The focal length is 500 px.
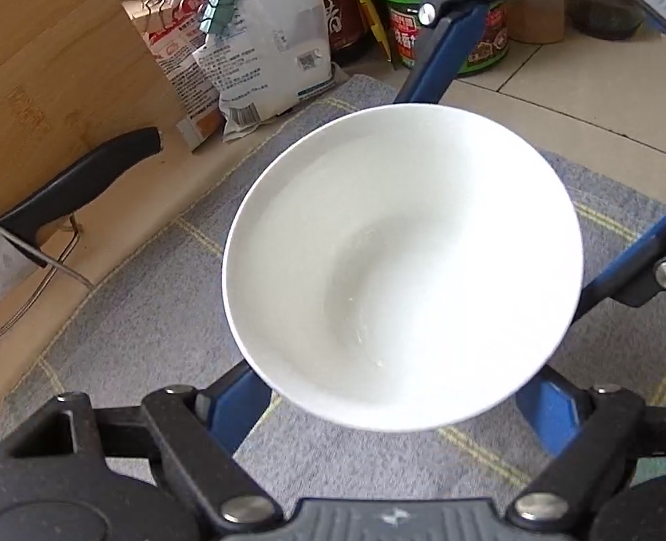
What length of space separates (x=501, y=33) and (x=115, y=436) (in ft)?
1.242

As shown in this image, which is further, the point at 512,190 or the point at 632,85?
the point at 632,85

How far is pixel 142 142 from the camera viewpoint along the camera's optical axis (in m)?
0.315

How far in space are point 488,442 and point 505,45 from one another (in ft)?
1.016

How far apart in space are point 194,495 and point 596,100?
364 mm

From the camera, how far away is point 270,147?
0.373m

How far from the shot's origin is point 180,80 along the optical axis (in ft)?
1.203

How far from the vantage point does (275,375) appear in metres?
0.138

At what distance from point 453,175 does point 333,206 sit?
4.4 centimetres

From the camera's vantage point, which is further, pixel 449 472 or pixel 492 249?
pixel 449 472

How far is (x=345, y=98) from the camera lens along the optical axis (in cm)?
37.1

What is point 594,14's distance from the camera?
34.5cm

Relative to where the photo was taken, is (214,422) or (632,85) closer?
(214,422)

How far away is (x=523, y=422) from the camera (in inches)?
8.28

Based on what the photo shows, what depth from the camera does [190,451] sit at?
0.263 ft

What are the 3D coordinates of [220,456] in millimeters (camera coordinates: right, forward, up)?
(-20, 79, -31)

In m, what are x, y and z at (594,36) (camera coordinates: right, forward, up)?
(0.224, 0.359, 0.205)

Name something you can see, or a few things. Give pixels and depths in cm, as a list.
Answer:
- grey checked mat [146,329]: 30.6 cm
- white bowl [403,266]: 18.1 cm
